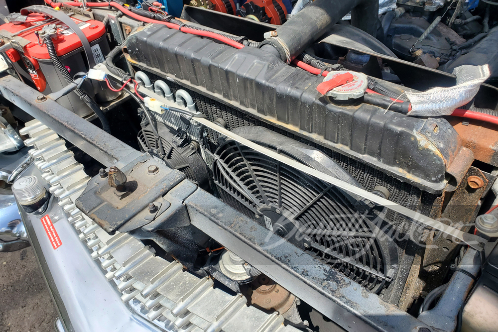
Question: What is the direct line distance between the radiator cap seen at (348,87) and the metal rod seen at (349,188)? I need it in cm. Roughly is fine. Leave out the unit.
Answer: 15

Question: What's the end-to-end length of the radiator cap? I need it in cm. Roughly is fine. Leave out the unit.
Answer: 7

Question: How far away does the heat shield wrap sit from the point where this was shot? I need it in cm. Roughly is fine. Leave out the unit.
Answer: 65

